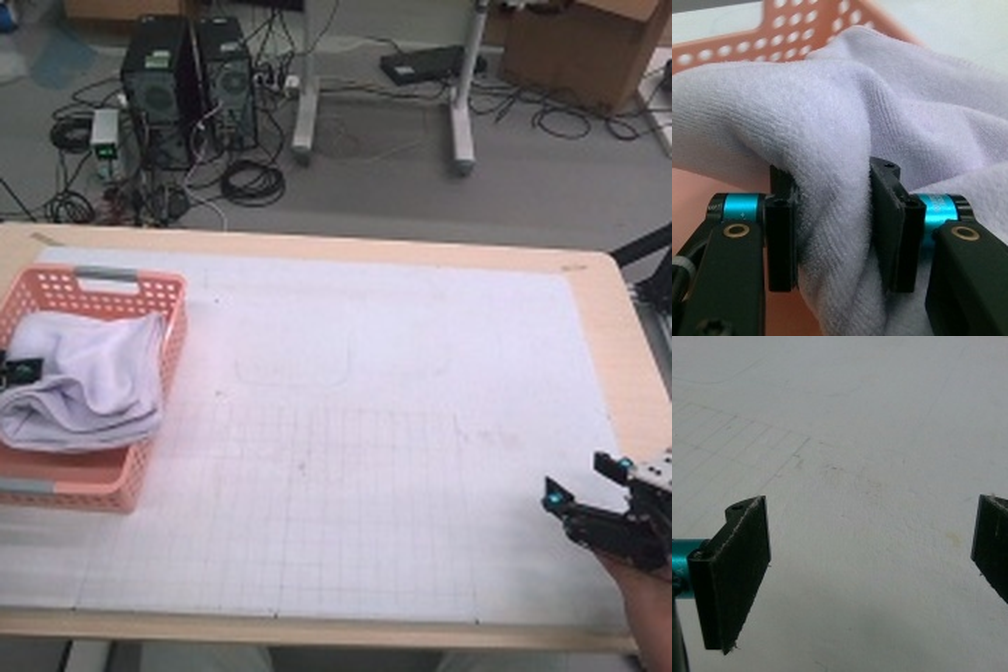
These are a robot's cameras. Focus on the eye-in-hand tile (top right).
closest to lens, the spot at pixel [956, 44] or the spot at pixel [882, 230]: The spot at pixel [882, 230].
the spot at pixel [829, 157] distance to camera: 9 centimeters.
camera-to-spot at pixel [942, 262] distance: 7 centimeters.
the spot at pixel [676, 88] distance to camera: 9 centimeters.
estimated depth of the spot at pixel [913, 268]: 8 centimeters.
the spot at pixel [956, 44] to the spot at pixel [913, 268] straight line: 37 centimeters.
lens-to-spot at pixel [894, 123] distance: 12 centimeters.
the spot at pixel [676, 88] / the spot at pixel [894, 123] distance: 8 centimeters.
